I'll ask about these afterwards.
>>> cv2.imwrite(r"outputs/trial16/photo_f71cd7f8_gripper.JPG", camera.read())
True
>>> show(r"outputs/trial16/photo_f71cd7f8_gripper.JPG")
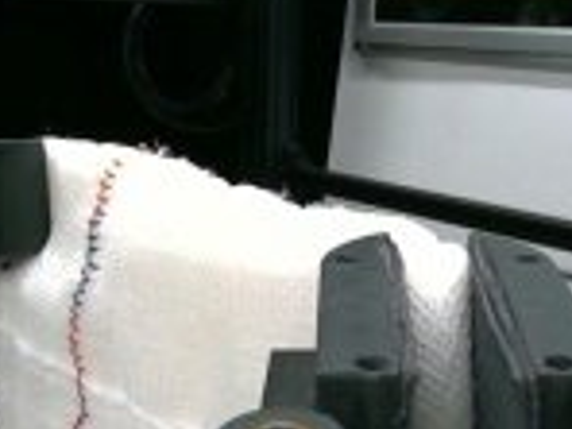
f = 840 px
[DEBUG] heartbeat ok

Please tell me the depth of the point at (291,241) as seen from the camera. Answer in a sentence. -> In camera coordinates, the point at (291,241) has a depth of 12.8 centimeters.
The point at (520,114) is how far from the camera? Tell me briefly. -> The camera depth at the point at (520,114) is 150.3 centimeters.
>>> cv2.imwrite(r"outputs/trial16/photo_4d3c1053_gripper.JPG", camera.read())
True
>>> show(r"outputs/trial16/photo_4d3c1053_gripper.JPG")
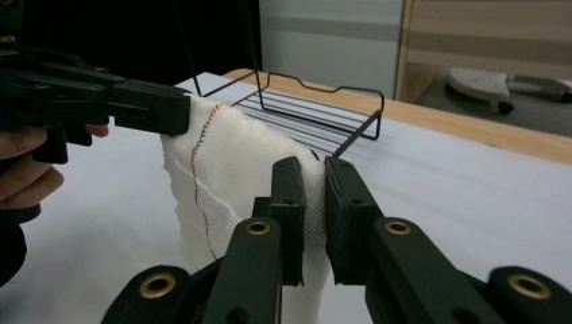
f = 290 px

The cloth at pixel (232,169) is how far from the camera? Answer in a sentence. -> The cloth at pixel (232,169) appears at a camera distance of 13.7 centimeters.
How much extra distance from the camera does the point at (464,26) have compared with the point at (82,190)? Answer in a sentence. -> Measured from the camera, the point at (464,26) sits behind the point at (82,190) by 81.0 centimeters.
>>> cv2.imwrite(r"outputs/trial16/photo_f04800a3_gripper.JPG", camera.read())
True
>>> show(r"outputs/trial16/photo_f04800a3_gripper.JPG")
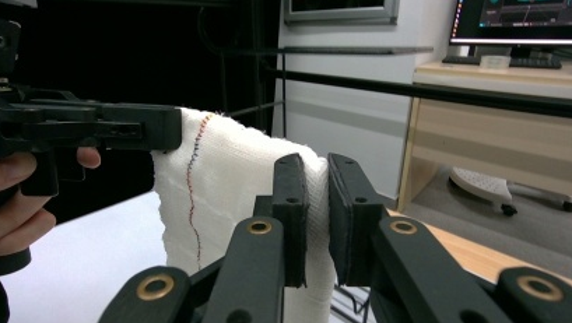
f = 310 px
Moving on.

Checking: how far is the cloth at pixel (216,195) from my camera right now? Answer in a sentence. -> The cloth at pixel (216,195) appears at a camera distance of 15.7 centimeters.
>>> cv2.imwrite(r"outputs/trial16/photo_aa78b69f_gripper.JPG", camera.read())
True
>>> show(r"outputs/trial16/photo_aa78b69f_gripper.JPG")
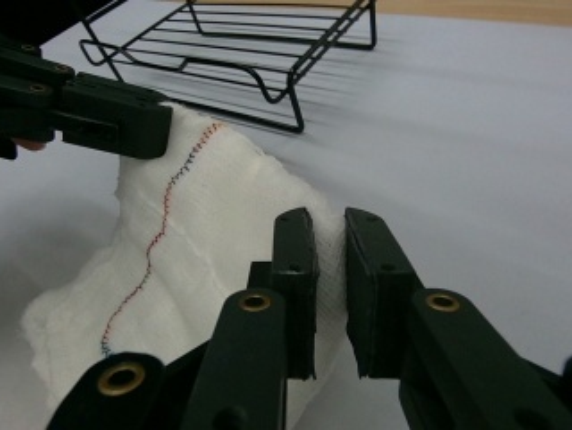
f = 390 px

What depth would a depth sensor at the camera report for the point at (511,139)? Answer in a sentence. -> The point at (511,139) lies at roughly 20.8 centimeters from the camera.
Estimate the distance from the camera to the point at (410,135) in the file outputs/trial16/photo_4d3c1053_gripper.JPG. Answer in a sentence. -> From where the picture was taken, the point at (410,135) in the file outputs/trial16/photo_4d3c1053_gripper.JPG is about 37.4 centimeters away.
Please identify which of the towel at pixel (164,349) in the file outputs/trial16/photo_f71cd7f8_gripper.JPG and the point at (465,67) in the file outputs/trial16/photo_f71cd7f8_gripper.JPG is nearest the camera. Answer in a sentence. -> Between the towel at pixel (164,349) in the file outputs/trial16/photo_f71cd7f8_gripper.JPG and the point at (465,67) in the file outputs/trial16/photo_f71cd7f8_gripper.JPG, the lens is nearest to the towel at pixel (164,349) in the file outputs/trial16/photo_f71cd7f8_gripper.JPG.
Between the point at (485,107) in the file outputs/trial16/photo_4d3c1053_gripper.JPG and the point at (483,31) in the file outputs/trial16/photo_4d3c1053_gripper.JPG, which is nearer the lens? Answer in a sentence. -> The point at (483,31) in the file outputs/trial16/photo_4d3c1053_gripper.JPG and the point at (485,107) in the file outputs/trial16/photo_4d3c1053_gripper.JPG differ in depth, and the closer of them is the point at (483,31) in the file outputs/trial16/photo_4d3c1053_gripper.JPG.
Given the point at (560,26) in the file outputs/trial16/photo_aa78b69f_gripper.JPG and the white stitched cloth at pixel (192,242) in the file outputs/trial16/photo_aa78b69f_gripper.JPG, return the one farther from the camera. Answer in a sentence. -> Of the pair the point at (560,26) in the file outputs/trial16/photo_aa78b69f_gripper.JPG and the white stitched cloth at pixel (192,242) in the file outputs/trial16/photo_aa78b69f_gripper.JPG, the one farther out is the point at (560,26) in the file outputs/trial16/photo_aa78b69f_gripper.JPG.
